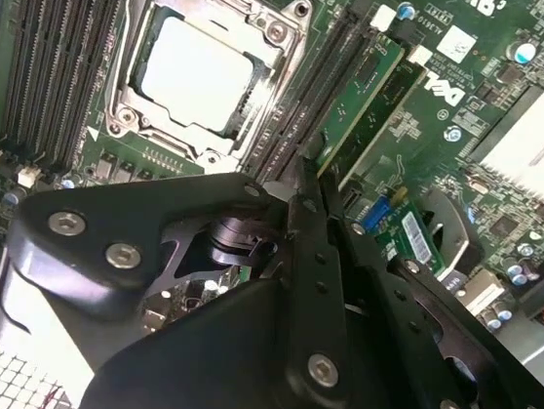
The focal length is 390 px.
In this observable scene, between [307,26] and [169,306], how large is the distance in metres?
0.186

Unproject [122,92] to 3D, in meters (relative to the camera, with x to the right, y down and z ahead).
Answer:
(-0.071, -0.053, 0.185)

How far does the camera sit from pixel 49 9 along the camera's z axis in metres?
0.171

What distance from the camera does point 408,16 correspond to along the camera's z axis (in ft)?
0.505

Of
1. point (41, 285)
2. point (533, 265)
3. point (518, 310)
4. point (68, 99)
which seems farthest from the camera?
point (518, 310)

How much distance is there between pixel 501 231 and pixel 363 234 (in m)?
0.129

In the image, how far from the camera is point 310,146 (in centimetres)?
17.8

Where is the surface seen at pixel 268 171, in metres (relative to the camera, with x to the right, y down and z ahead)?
(-0.002, -0.017, 0.204)

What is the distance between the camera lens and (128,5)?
0.546ft

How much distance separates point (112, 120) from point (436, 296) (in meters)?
0.168

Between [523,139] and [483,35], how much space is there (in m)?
0.050

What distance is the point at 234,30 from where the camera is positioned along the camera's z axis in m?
0.166

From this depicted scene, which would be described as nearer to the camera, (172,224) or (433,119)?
(172,224)

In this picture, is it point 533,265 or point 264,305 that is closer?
point 264,305

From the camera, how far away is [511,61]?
0.168 m

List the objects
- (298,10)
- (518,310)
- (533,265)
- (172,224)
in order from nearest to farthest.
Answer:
(172,224) → (298,10) → (533,265) → (518,310)

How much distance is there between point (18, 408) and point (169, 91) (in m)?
0.169

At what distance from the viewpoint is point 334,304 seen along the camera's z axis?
3.23 inches

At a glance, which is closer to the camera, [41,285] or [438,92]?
[41,285]

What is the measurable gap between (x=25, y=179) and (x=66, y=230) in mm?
153

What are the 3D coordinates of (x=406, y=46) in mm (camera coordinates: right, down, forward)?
(55, -65, 156)

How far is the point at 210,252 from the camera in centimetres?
11.1

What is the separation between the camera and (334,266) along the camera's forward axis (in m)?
0.095
